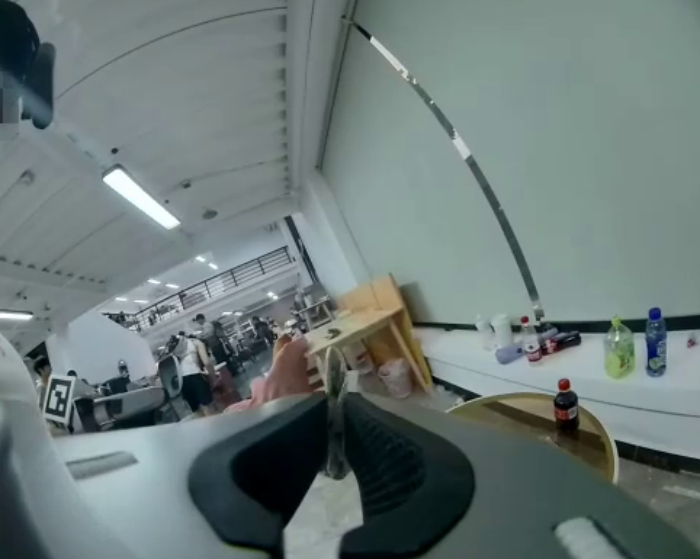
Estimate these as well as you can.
depth from camera for the point at (339, 201)
A: 2.51 m
B: 0.96 m
C: 1.55 m
D: 4.07 m

A

What's the depth to the point at (250, 212)?
A: 3.43 m
B: 5.86 m

A

Camera distance of the point at (211, 246)?
A: 3.25 m
B: 5.41 m

A

Let me know whether the point at (472, 305) is farther from the camera than 0.7 m.
A: Yes
B: No

A

Distance between the point at (250, 212) and the point at (472, 305) please
A: 2.13 m
B: 3.53 m
C: 1.29 m
D: 5.83 m

B

Can you tell how much farther the camera is from the point at (408, 305) than from the point at (516, 122)?
A: 1.38 m
B: 0.92 m

A

What's the depth to the point at (163, 209)?
A: 1.80 m
B: 3.23 m

A

